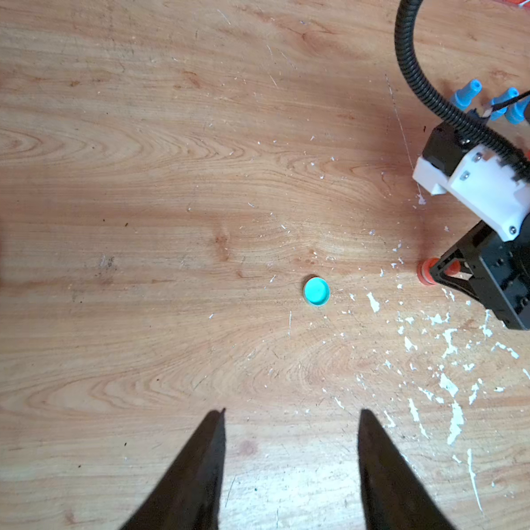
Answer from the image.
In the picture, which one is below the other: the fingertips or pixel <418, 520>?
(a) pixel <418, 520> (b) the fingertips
(a) pixel <418, 520>
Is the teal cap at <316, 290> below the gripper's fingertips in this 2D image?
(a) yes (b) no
(b) no
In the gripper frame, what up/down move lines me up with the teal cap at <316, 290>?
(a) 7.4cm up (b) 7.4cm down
(b) 7.4cm down
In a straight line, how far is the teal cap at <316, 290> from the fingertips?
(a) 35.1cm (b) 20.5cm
(b) 20.5cm
